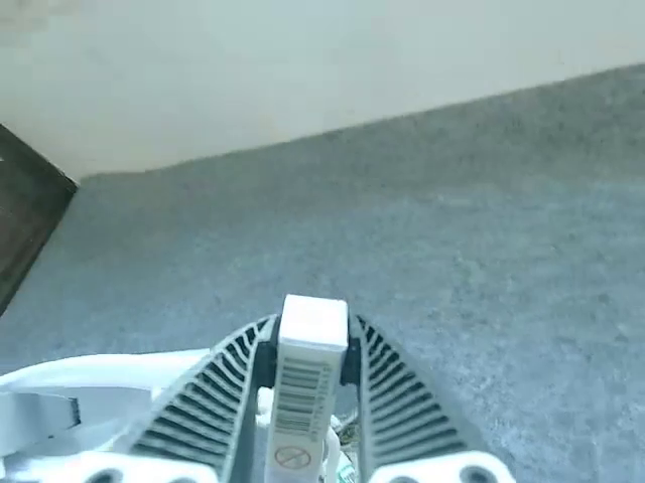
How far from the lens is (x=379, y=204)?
43.4 cm

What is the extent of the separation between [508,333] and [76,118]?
596mm

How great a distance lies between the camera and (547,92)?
42.1 centimetres

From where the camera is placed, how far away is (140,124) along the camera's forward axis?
1.945ft

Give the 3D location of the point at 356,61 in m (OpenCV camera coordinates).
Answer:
(0.021, -0.177, 0.447)

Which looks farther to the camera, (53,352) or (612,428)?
(53,352)

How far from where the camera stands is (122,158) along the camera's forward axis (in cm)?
66.6

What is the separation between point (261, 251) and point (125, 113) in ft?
0.920

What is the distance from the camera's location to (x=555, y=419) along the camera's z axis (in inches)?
10.69

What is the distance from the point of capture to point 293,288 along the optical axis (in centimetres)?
42.2

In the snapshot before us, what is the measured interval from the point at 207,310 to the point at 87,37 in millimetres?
318

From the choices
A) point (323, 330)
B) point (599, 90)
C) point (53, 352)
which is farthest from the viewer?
point (53, 352)

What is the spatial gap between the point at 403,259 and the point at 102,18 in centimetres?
38.6

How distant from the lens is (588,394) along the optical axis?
0.890 ft

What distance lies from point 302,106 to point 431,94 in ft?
0.468

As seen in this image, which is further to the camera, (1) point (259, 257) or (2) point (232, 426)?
(1) point (259, 257)

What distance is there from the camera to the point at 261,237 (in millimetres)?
482

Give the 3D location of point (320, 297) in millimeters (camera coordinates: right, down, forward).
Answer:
(-12, 49, 401)

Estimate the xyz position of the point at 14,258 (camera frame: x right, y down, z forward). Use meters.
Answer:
(-0.484, 0.024, 0.688)

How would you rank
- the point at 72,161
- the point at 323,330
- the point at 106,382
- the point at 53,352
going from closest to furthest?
the point at 323,330, the point at 106,382, the point at 53,352, the point at 72,161

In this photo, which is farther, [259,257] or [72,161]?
[72,161]

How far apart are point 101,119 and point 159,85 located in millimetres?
131

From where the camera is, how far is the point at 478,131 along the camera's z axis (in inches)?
16.98
